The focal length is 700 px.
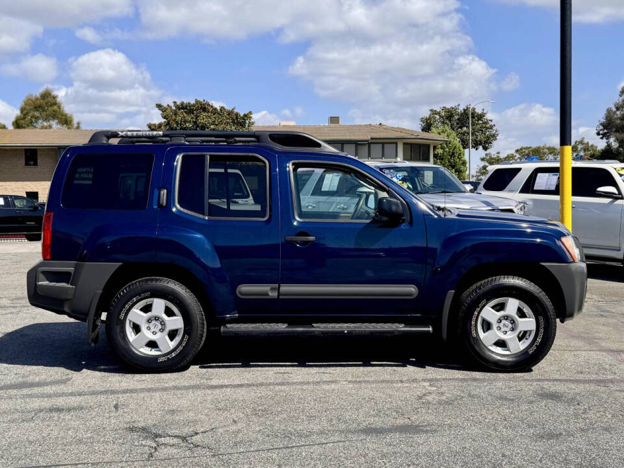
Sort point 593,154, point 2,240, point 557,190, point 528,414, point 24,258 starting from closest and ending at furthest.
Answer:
1. point 528,414
2. point 557,190
3. point 24,258
4. point 2,240
5. point 593,154

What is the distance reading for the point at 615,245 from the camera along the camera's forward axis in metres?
11.4

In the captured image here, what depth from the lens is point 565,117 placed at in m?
10.1

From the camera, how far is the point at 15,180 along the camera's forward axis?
45.3 m

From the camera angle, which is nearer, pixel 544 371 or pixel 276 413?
pixel 276 413

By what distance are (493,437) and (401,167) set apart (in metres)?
8.67

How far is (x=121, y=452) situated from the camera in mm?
4176

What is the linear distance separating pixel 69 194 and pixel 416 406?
3383mm

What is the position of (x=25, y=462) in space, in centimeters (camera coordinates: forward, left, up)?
(401, 164, -131)

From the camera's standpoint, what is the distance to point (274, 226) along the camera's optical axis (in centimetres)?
587

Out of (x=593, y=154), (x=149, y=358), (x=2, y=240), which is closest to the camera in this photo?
(x=149, y=358)

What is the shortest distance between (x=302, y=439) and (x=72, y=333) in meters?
4.14

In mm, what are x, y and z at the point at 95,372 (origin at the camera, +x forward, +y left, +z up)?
(6039, 1867, -1193)

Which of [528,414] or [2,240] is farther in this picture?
[2,240]

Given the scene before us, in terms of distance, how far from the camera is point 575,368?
603 centimetres

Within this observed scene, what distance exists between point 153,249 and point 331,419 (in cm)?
215

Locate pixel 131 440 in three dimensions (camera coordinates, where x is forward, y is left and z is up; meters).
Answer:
(4.38, 1.13, -1.29)

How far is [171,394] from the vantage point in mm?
5363

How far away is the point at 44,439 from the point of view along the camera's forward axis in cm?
438

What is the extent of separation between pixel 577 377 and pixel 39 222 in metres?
19.8

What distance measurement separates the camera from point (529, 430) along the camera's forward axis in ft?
14.7

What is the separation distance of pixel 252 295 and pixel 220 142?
1.43m

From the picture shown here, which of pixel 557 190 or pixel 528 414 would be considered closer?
pixel 528 414
